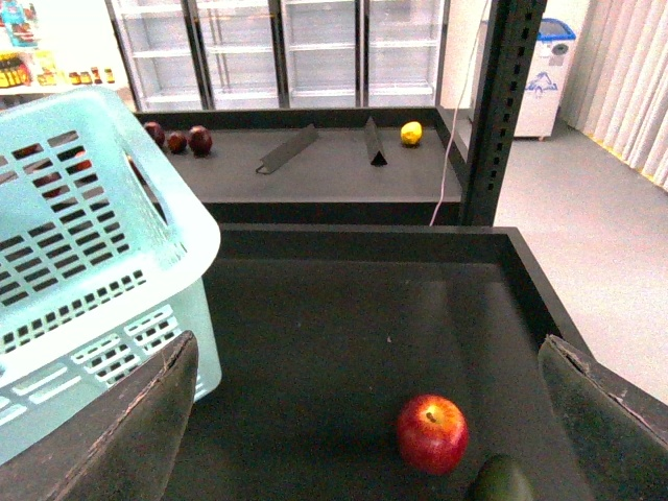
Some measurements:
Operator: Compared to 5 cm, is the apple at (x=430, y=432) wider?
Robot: yes
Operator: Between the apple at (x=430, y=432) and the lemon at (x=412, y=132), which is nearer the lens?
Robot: The nearer one is the apple.
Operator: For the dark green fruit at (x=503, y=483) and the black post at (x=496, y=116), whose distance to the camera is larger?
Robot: The black post, it's more distant.
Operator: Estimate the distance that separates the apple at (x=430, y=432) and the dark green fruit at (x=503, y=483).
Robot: Straight line: 0.083 m.
